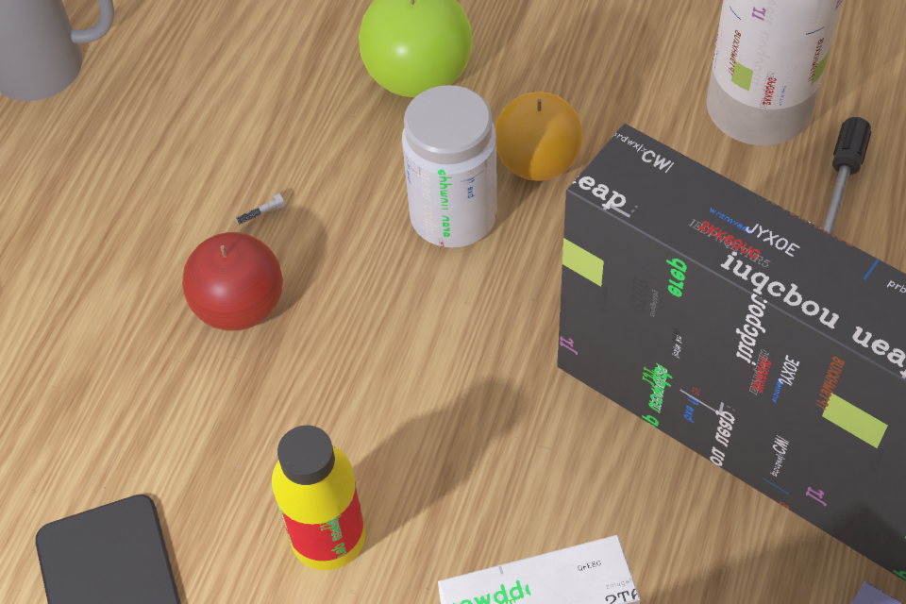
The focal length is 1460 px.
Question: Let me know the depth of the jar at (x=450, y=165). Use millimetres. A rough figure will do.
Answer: ~920 mm

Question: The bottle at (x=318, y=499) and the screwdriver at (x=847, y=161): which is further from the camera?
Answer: the screwdriver

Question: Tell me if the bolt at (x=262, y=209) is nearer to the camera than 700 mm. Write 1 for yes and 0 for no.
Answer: 0

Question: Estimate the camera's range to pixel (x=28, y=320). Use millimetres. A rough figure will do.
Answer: ~978 mm

